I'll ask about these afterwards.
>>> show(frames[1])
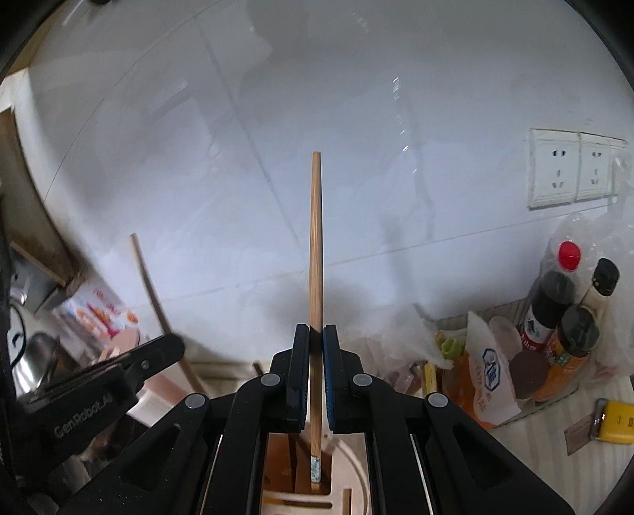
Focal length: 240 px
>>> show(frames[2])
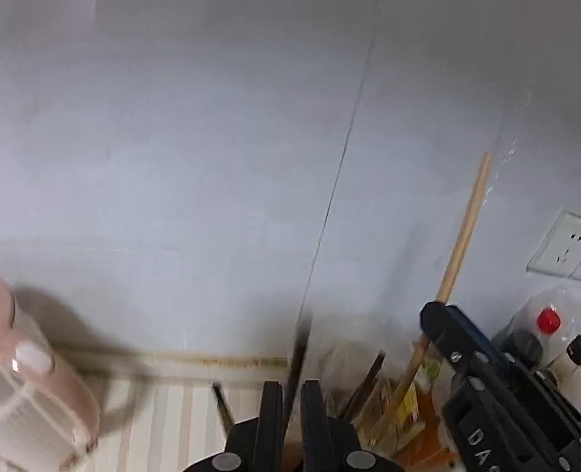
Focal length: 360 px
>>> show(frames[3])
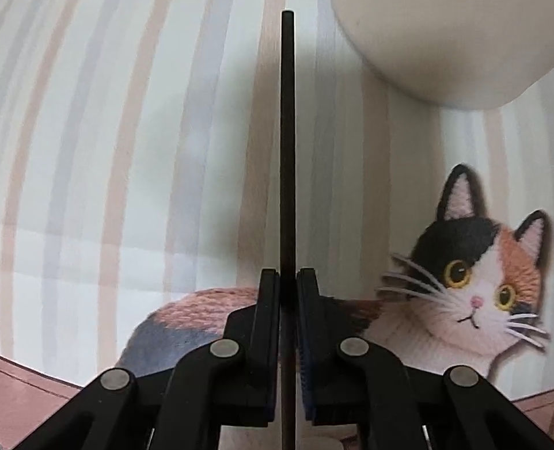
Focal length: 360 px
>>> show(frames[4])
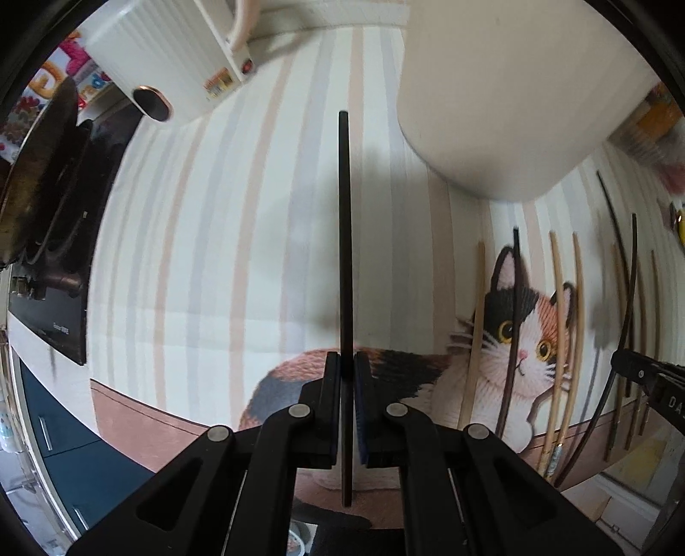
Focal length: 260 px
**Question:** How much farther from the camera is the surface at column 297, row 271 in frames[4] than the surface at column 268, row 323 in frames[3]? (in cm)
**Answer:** 8.9

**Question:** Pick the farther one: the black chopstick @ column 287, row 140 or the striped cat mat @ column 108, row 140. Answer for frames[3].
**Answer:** striped cat mat

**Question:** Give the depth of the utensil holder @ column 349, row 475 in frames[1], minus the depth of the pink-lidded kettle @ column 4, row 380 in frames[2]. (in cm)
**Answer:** -8.2

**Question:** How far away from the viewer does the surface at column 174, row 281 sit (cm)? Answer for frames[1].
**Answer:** 31.2

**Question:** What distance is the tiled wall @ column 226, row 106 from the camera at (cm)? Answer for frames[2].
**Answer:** 24.8

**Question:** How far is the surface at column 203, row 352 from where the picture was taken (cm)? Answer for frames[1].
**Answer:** 44.3

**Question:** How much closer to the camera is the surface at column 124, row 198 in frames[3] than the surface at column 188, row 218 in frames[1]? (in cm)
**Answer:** 5.8

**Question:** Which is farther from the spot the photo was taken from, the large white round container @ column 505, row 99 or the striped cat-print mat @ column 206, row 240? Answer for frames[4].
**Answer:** striped cat-print mat

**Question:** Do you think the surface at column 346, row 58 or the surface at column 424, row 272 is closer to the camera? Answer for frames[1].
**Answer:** surface at column 346, row 58

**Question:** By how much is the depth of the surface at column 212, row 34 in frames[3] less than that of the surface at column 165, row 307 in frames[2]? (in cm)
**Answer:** 18.3

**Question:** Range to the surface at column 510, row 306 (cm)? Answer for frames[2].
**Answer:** 41.7

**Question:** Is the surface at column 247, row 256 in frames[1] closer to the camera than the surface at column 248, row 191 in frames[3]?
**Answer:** no

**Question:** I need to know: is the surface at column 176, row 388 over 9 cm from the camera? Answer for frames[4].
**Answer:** yes

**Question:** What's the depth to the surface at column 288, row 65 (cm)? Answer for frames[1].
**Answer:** 14.4

